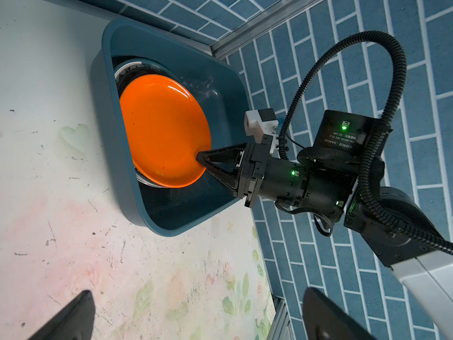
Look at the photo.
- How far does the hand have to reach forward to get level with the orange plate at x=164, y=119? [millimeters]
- About 246 millimeters
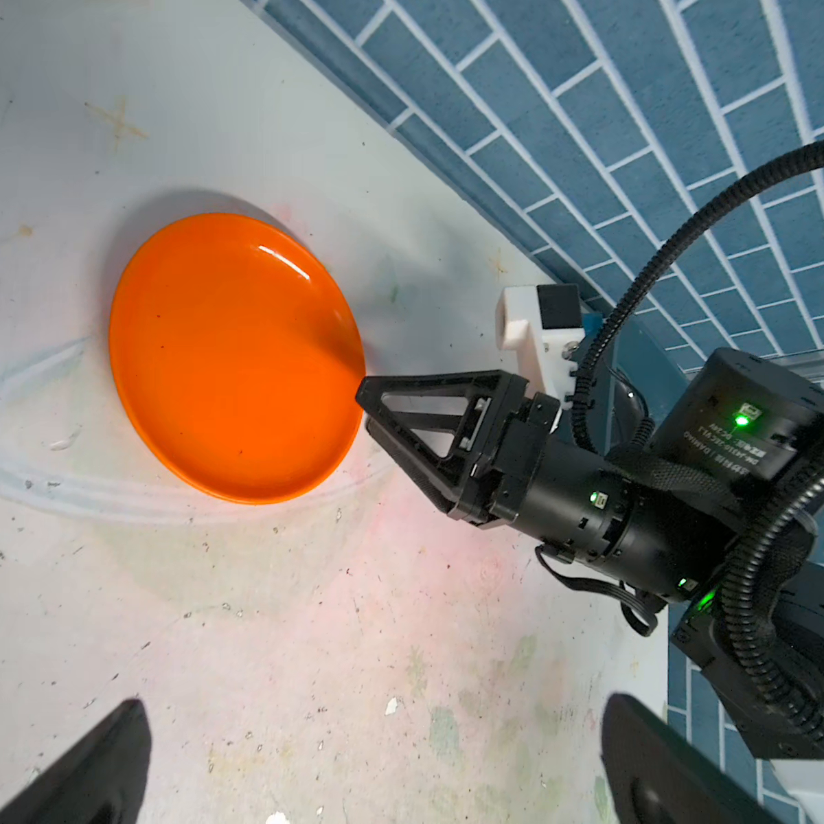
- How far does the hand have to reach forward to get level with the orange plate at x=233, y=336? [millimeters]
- About 203 millimeters
